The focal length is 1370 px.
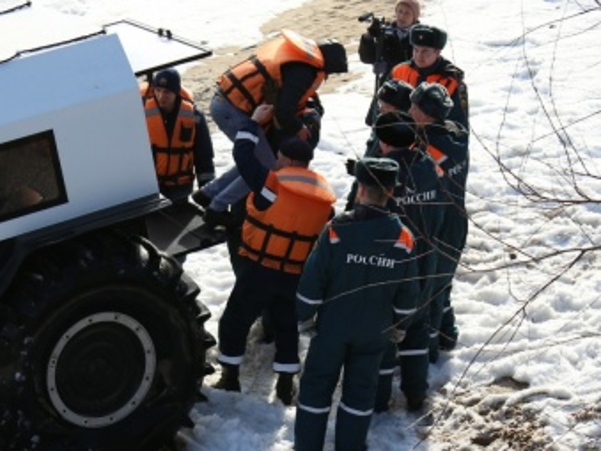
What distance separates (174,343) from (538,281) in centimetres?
278

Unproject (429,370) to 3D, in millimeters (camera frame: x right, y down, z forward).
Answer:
(751, 842, 8106)

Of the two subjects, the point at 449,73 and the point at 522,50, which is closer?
the point at 449,73

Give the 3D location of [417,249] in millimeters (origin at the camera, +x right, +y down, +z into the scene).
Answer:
(627, 128, 7458)

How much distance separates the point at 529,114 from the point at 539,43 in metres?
1.35

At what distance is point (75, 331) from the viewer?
6.71 metres

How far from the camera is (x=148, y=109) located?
27.1ft

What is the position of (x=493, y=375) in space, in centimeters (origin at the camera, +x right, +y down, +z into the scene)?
(110, 85, 796)

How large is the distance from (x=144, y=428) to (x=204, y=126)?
2130 millimetres

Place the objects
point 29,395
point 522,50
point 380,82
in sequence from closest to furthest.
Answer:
point 29,395
point 380,82
point 522,50

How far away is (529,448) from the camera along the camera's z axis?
729cm

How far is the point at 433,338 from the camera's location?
8.04 metres

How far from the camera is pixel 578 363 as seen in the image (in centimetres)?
798

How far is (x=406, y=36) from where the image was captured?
30.3 feet

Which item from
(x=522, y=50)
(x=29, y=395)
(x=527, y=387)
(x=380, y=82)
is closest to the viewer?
(x=29, y=395)

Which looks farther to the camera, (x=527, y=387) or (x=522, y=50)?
(x=522, y=50)

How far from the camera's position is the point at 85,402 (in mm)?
6916

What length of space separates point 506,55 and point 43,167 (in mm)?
6230

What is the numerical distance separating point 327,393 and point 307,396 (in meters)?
0.10

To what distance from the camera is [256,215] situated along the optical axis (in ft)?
24.8

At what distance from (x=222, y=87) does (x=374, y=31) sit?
1.55 meters

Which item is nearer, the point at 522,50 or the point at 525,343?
the point at 525,343

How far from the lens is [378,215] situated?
6838 millimetres
